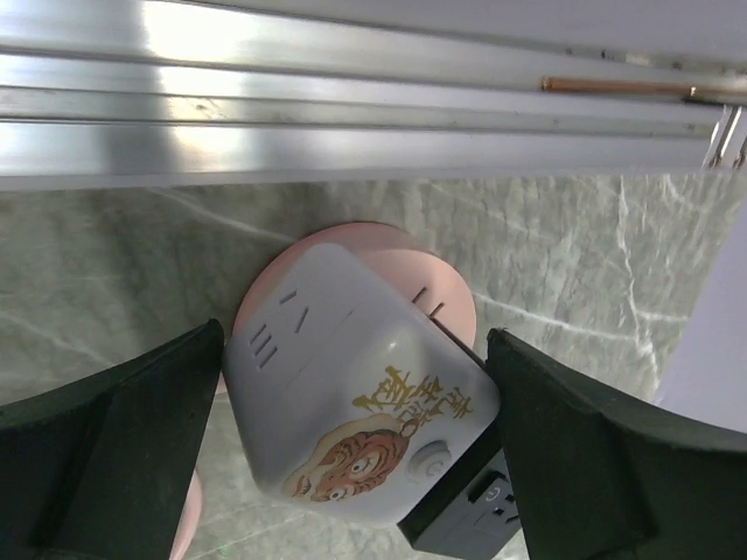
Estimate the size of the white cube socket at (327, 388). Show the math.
Actual span ≈ 7.0 cm
Edges: (249, 318), (433, 483)
Span in pixels = √((433 - 249)² + (483 - 318)²) = 247 px
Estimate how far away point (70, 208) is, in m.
0.139
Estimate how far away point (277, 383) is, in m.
0.114
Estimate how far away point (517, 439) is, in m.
0.116
